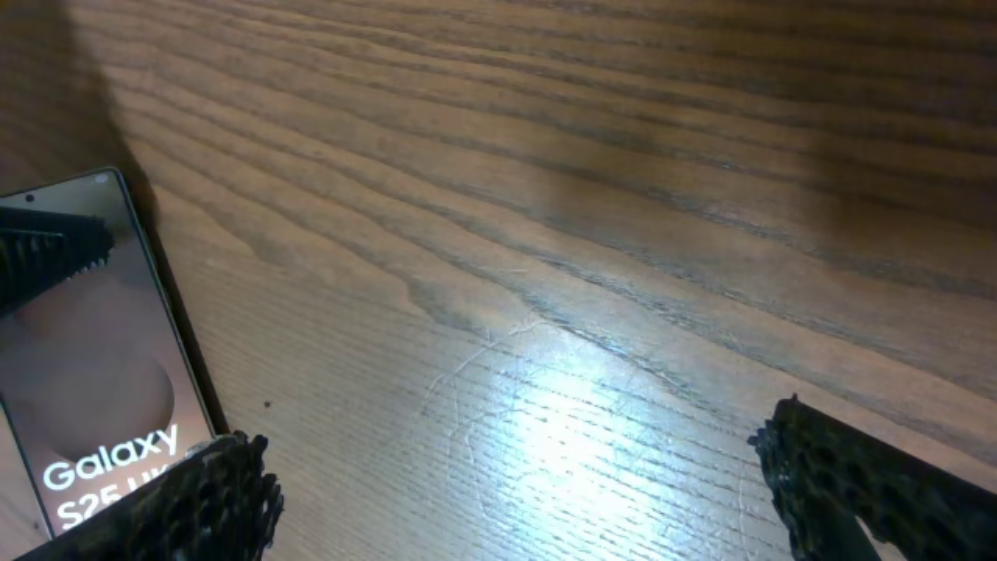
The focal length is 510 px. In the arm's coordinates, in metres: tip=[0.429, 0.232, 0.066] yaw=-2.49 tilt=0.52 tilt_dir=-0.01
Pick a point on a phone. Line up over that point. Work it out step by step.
Phone: pixel (112, 407)
Where the gripper would land: (589, 364)
Gap right in the image: about -0.218 m
Gap up in the image: about -0.041 m
Image right, in the arm's axes = (cos(yaw), sin(yaw)) = (cos(-2.49), sin(-2.49)) = (-0.795, -0.606)
Image up, in the arm's axes = (-sin(yaw), cos(yaw)) = (0.606, -0.795)
Move = gap right * image right + gap up * image up = -0.218 * (-0.795, -0.606) + (-0.041) * (0.606, -0.795) = (0.148, 0.165) m
New position = tip + move = (0.429, 0.232) + (0.148, 0.165) = (0.577, 0.397) m
Length of the move = sqrt(0.148^2 + 0.165^2) = 0.222 m
Lined up already (within 0.02 m)? 0.222 >= 0.02, so no
